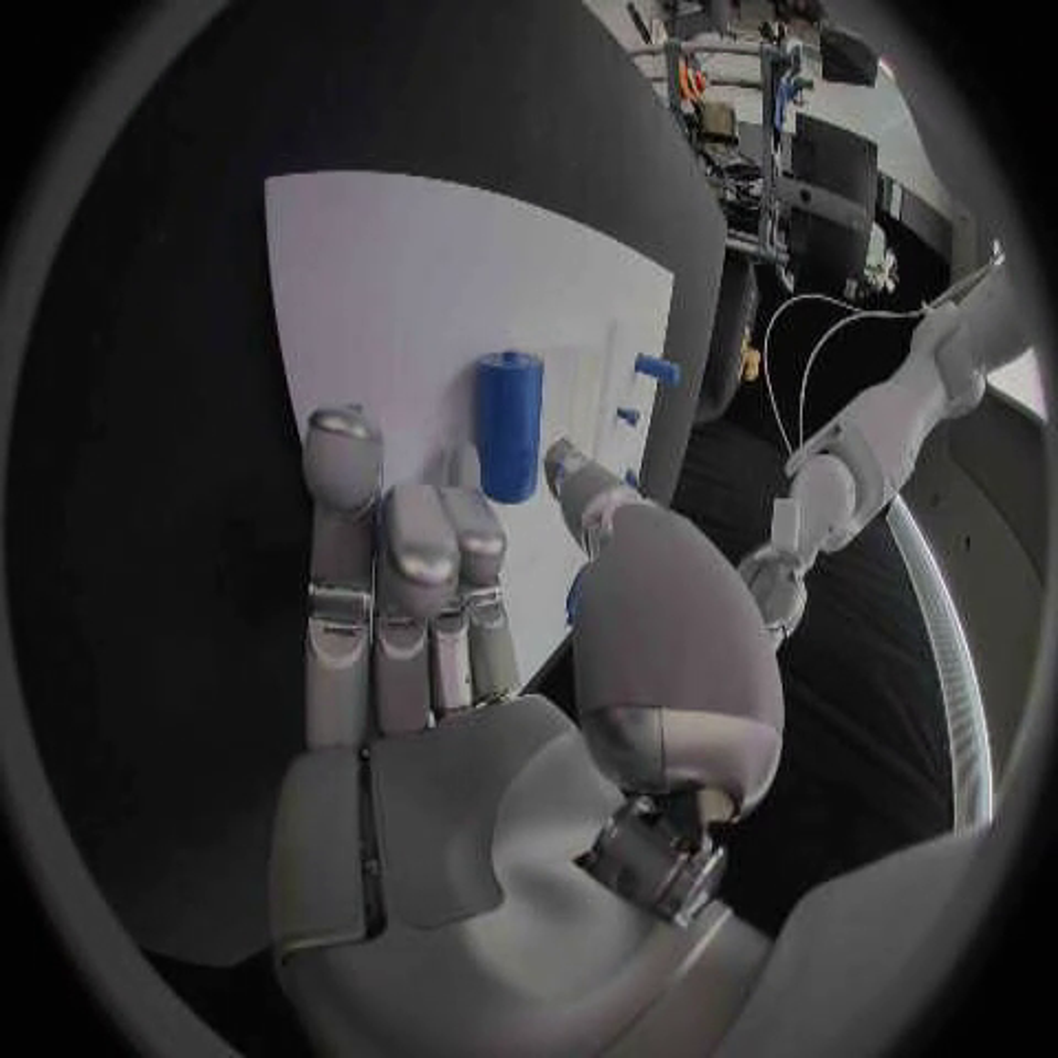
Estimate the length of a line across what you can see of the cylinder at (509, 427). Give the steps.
Actual size ~ 3.2 cm
Opposite edges: (476, 426), (542, 429)
Size in pixels = sqrt((542 - 476)**2 + (429 - 426)**2) = 66 px
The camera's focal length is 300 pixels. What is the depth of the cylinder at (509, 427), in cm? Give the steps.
Distance = focal length * actual size / size in pixels = 300 * 3.2 / 66 = 14.5 cm
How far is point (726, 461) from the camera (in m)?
1.850
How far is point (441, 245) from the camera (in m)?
0.101
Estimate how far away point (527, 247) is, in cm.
13.1
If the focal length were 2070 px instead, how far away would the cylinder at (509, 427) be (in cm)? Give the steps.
Distance = focal length * actual size / size in pixels = 2070 * 3.2 / 66 = 100.4 cm
